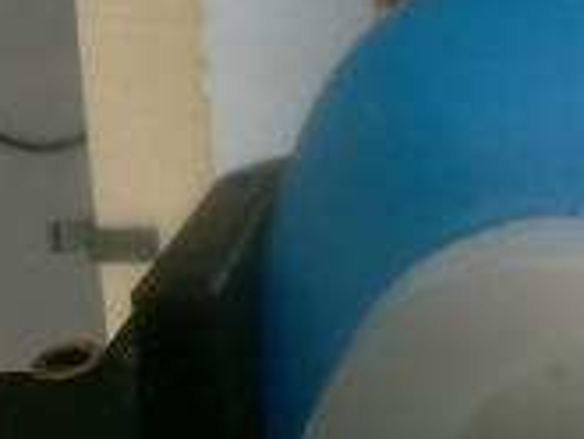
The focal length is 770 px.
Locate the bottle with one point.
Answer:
(546, 150)

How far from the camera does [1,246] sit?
4.141 feet

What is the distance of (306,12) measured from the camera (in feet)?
1.357

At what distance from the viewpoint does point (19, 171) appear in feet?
4.034

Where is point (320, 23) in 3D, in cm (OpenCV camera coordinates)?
(1.6, -10.5, 41.2)

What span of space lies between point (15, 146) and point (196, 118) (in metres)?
0.845

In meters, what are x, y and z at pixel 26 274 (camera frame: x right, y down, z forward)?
(-0.394, 0.082, 1.261)

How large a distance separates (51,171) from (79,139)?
6.8cm

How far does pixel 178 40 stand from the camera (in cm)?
44.9

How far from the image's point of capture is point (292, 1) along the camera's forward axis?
41.5 centimetres

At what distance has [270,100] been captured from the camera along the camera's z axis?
16.87 inches

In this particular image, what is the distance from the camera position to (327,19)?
1.348 ft

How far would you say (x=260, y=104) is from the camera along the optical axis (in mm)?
431

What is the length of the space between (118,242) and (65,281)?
0.800 metres

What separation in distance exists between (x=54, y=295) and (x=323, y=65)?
940mm
